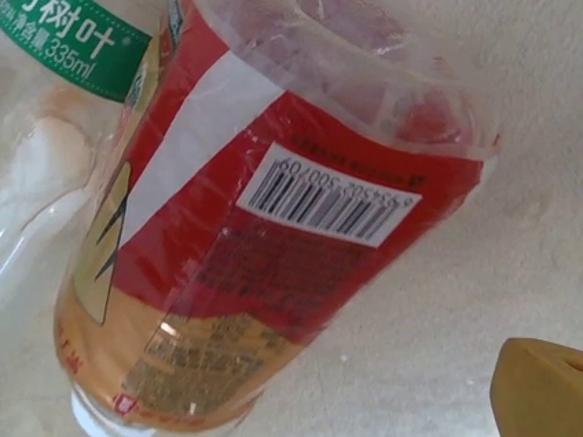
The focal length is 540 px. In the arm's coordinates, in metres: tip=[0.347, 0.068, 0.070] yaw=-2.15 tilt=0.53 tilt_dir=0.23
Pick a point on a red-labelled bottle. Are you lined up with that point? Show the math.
Red-labelled bottle: at (256, 268)
Where the gripper would land: (251, 354)
Error right in the image ≈ 0.005 m
Error up in the image ≈ 0.019 m
Image right, in the arm's axes = (cos(yaw), sin(yaw)) = (cos(-2.15), sin(-2.15)) = (-0.547, -0.837)
Image up, in the arm's axes = (-sin(yaw), cos(yaw)) = (0.837, -0.547)
Move = error right × image right + error up × image up = 0.005 × (-0.547, -0.837) + 0.019 × (0.837, -0.547) = (0.013, -0.015) m
Goal = tip + move = (0.347, 0.068) + (0.013, -0.015) = (0.360, 0.053) m
Distance to move = √(0.013² + (-0.015)²) = 0.01985 m
Lined up (within 0.02 m)? 0.01985 < 0.02, so yes
